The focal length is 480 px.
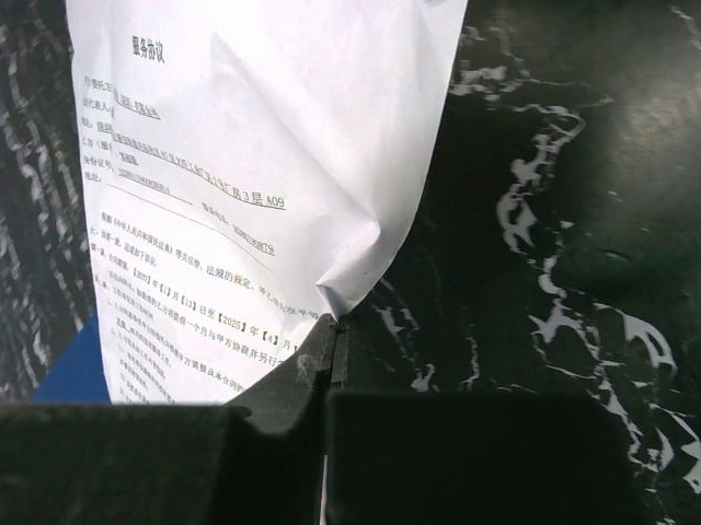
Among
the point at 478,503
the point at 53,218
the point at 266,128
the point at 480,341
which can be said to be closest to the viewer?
the point at 478,503

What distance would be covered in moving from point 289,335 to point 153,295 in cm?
7.4

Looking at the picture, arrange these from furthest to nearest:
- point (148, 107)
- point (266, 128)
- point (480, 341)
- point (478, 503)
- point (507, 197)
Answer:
point (480, 341)
point (507, 197)
point (148, 107)
point (266, 128)
point (478, 503)

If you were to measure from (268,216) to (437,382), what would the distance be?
14.8cm

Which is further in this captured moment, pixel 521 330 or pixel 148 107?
pixel 521 330

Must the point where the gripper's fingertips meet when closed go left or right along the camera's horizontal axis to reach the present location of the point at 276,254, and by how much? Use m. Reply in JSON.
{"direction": "left", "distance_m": 0.021}

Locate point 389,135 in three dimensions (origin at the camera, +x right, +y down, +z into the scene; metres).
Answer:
(0.011, -0.035, 0.129)

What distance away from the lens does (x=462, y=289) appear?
9.42 inches

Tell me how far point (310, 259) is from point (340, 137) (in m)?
0.041

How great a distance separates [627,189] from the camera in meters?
0.189

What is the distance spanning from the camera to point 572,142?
198 millimetres

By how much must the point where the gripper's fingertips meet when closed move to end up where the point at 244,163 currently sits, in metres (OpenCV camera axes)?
(-0.030, -0.051, 0.006)

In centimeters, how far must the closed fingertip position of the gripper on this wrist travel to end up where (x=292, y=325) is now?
2.5

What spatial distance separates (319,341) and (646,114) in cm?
16.0

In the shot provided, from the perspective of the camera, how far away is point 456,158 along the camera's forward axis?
9.07 inches

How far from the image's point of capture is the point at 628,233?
0.628ft

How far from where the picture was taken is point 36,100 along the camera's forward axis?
1.599 ft

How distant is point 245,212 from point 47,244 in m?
0.470

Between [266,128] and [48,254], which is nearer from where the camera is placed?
[266,128]

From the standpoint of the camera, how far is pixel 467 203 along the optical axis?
23.1 cm

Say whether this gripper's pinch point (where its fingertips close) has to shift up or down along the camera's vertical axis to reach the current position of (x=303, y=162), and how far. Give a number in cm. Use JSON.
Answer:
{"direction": "up", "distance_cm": 4.9}

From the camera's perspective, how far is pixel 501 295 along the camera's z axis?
0.228 metres

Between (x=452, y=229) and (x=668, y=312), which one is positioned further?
(x=452, y=229)

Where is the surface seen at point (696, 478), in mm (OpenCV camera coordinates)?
(144, 90, 191)

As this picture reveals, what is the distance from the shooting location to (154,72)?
160 millimetres

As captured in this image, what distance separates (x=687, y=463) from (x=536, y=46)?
0.187m

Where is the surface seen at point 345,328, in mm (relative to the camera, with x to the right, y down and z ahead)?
(-1, 18, 126)
